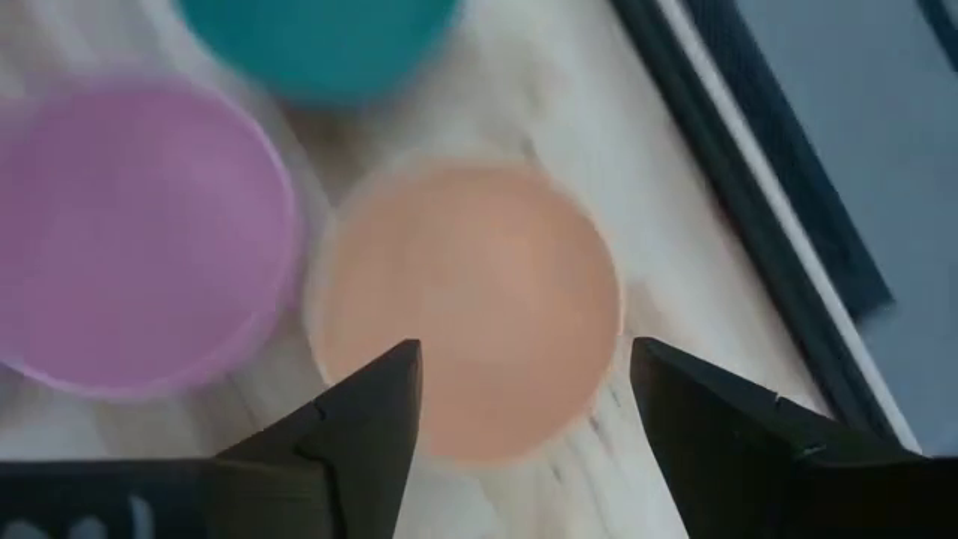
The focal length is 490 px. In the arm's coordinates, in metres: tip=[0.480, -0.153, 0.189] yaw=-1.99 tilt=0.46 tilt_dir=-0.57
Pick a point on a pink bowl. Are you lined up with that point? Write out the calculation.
Pink bowl: at (135, 232)
Where the gripper would land: (473, 331)
Offset right in the image ~ -0.198 m
Offset up in the image ~ 0.056 m
Image right, in the arm's axes = (cos(yaw), sin(yaw)) = (cos(-1.99), sin(-1.99)) = (-0.407, -0.913)
Image up, in the arm's axes = (-sin(yaw), cos(yaw)) = (0.913, -0.407)
Move = offset right * image right + offset up * image up = -0.198 * (-0.407, -0.913) + 0.056 * (0.913, -0.407) = (0.132, 0.158) m
Goal = tip + move = (0.480, -0.153) + (0.132, 0.158) = (0.612, 0.005) m
Length of the move = sqrt(0.132**2 + 0.158**2) = 0.206 m
Lined up (within 0.02 m)? 0.206 >= 0.02, so no
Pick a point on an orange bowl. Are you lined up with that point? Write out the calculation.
Orange bowl: at (466, 306)
Where the gripper would land: (473, 331)
Offset right in the image ~ -0.005 m
Offset up in the image ~ 0.016 m
Image right, in the arm's axes = (cos(yaw), sin(yaw)) = (cos(-1.99), sin(-1.99)) = (-0.407, -0.913)
Image up, in the arm's axes = (-sin(yaw), cos(yaw)) = (0.913, -0.407)
Move = offset right * image right + offset up * image up = -0.005 * (-0.407, -0.913) + 0.016 * (0.913, -0.407) = (0.017, -0.002) m
Goal = tip + move = (0.480, -0.153) + (0.017, -0.002) = (0.497, -0.155) m
Length of the move = sqrt(0.017**2 + (-0.002)**2) = 0.017 m
Lined up (within 0.02 m)? 0.017 < 0.02, so yes
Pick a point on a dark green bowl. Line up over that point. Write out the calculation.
Dark green bowl: at (324, 36)
Where the gripper would land: (473, 331)
Offset right in the image ~ -0.097 m
Offset up in the image ~ 0.186 m
Image right, in the arm's axes = (cos(yaw), sin(yaw)) = (cos(-1.99), sin(-1.99)) = (-0.407, -0.913)
Image up, in the arm's axes = (-sin(yaw), cos(yaw)) = (0.913, -0.407)
Move = offset right * image right + offset up * image up = -0.097 * (-0.407, -0.913) + 0.186 * (0.913, -0.407) = (0.209, 0.013) m
Goal = tip + move = (0.480, -0.153) + (0.209, 0.013) = (0.689, -0.140) m
Length of the move = sqrt(0.209**2 + 0.013**2) = 0.209 m
Lined up before the move (within 0.02 m)? 0.209 >= 0.02, so no
